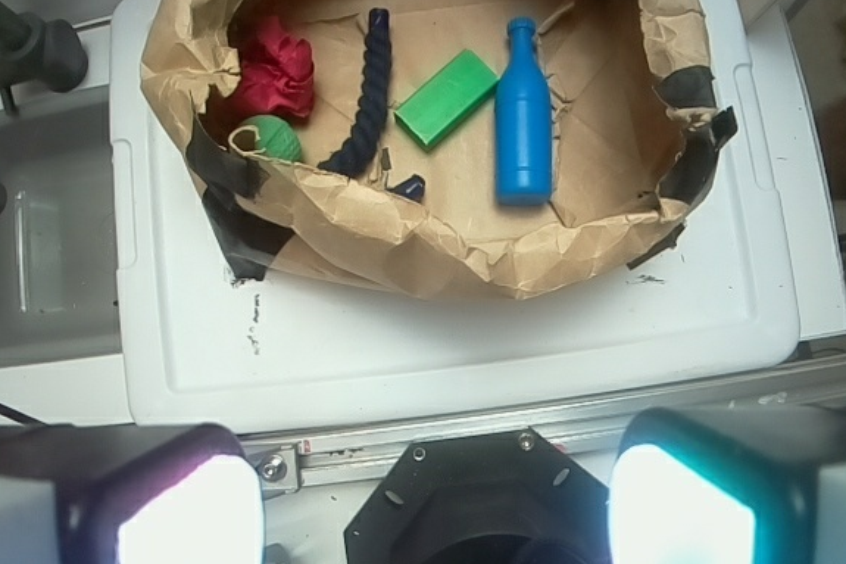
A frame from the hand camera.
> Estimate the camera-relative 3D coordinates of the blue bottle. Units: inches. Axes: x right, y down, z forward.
(2.3, -3.8, 10.8)
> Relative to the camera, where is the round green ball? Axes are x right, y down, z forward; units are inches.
(-3.1, -3.1, 10.4)
